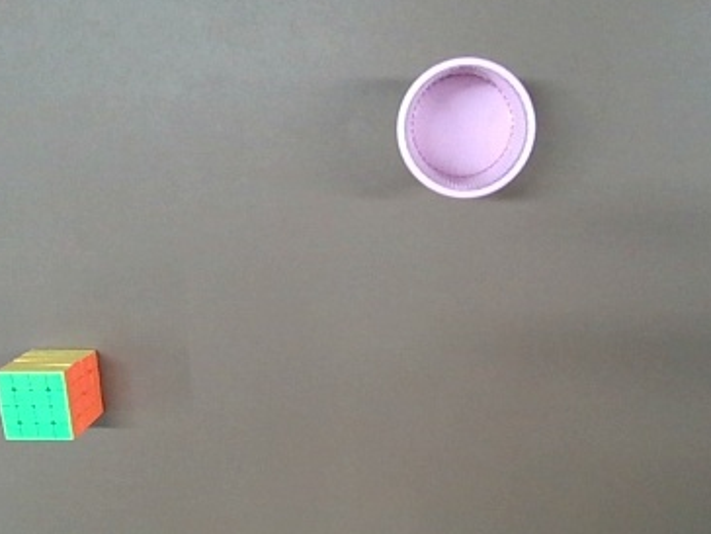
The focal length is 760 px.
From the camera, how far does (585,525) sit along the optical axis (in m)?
0.646

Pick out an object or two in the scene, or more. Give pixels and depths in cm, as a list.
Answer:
- pale pink cup [467, 130]: 58.5 cm

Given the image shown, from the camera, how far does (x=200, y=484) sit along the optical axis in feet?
2.228

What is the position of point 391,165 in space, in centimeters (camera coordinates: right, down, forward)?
(2.9, -8.0, 60.4)

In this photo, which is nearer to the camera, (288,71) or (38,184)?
(288,71)

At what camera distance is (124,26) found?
1.986ft

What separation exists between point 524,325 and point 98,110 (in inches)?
15.17

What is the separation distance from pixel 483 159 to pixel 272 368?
24.8 centimetres

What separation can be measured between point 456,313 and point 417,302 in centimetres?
3.4

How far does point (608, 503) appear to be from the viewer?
25.18 inches

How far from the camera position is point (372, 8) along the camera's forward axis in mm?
582

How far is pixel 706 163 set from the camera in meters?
0.577

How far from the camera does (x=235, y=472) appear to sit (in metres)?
0.673

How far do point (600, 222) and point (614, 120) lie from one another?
0.257ft

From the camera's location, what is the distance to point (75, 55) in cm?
61.4

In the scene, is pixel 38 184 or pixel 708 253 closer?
pixel 708 253

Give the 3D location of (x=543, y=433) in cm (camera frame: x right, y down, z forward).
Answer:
(16.1, 14.2, 63.4)

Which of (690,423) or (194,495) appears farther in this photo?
(194,495)
